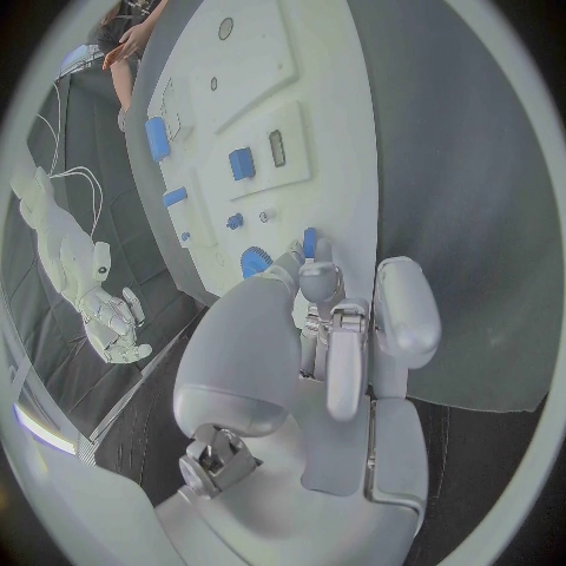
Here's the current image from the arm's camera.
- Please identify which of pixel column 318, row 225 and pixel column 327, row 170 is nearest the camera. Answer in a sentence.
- Pixel column 327, row 170 sits closer.
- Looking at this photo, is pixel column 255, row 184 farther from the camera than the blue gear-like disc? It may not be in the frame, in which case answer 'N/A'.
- no
